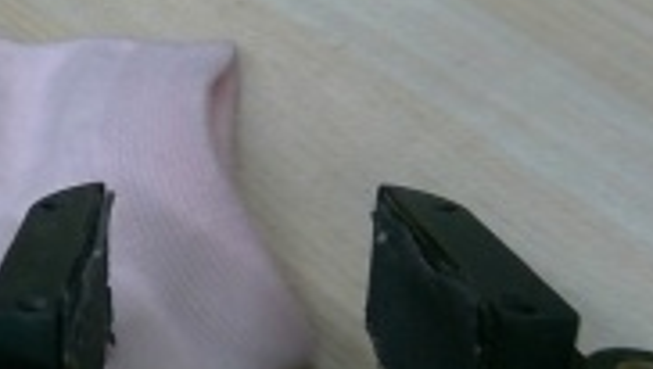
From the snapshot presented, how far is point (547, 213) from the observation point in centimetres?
13.8

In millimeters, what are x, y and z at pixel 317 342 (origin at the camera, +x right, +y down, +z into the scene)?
(-2, 26, 130)

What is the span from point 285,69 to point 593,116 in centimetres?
5.3

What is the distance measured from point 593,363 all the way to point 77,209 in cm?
5.7

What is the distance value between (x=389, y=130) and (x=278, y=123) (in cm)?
2.0

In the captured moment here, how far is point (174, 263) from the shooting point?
0.12m

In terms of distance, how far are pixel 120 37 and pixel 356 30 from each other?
0.04 m

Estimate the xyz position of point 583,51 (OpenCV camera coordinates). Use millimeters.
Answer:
(44, -23, 148)

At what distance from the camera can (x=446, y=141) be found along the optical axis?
0.466 feet

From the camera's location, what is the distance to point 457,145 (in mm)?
142

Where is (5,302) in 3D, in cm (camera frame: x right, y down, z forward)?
(-3.0, 1.1, 7.0)

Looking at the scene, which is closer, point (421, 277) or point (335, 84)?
point (421, 277)

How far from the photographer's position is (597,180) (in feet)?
0.46

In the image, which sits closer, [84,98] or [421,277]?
[421,277]

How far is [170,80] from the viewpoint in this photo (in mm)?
140

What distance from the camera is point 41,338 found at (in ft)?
0.23

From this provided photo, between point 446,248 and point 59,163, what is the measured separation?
6.9cm

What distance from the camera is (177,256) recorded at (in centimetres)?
12.5

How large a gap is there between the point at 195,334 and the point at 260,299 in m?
0.01

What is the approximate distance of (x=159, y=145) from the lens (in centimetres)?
13.4
